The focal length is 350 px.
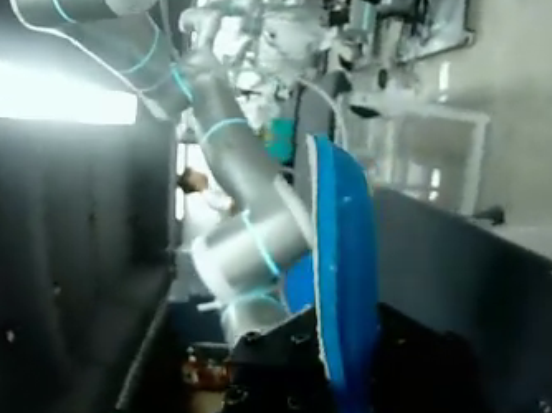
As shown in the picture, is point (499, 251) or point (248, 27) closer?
point (499, 251)

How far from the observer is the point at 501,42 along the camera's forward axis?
45.37 inches

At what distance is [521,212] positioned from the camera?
3.528 ft

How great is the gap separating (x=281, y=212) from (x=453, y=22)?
1.597 metres

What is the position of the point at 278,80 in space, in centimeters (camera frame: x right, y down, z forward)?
(-0.5, -125.4, 334.6)

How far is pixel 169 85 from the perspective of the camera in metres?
0.531

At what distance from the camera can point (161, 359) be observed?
4.422 meters

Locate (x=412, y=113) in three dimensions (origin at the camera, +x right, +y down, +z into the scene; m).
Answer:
(0.550, -0.382, 1.316)

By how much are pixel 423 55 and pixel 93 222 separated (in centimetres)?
381.0

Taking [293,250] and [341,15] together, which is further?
[341,15]

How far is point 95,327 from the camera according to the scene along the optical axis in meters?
3.655

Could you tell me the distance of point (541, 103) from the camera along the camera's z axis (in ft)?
3.101

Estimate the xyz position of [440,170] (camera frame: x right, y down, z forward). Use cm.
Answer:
(85.4, -18.1, 167.7)

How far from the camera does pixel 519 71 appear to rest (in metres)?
1.051

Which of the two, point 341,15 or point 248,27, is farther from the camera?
point 341,15

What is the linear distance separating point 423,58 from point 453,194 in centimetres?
93.0

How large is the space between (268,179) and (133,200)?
4.790m

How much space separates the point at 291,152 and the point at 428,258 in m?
2.484

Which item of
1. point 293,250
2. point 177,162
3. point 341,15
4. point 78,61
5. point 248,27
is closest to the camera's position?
point 293,250

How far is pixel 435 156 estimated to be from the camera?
1739 mm

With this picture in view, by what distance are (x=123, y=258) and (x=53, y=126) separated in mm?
2321

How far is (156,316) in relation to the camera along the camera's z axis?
451.3 cm

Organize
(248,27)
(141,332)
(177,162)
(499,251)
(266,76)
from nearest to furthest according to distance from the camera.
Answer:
(499,251)
(248,27)
(266,76)
(141,332)
(177,162)
